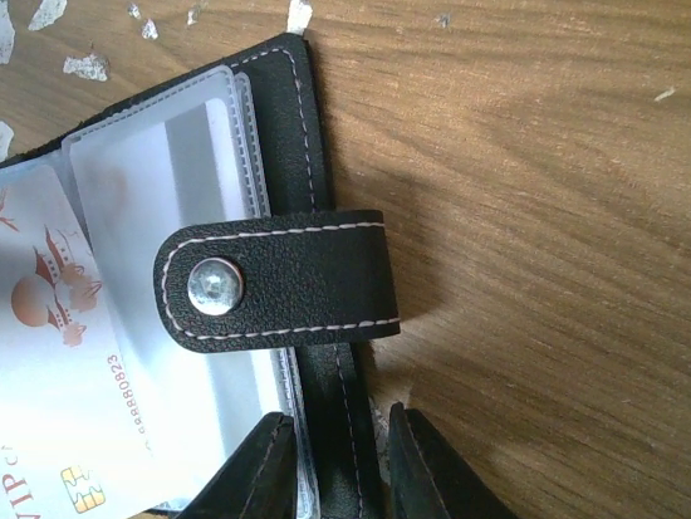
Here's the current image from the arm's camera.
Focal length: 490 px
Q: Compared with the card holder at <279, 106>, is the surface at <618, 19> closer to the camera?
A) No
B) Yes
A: B
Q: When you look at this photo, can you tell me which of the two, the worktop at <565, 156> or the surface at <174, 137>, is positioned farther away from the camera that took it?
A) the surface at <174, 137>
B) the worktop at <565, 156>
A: A
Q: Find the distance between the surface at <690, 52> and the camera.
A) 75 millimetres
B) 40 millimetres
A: A
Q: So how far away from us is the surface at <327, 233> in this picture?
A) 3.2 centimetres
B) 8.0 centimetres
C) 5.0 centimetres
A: B
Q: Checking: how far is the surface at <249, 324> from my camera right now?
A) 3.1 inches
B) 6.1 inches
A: A
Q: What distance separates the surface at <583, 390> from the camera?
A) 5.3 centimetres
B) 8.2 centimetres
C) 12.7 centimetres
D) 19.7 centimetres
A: B
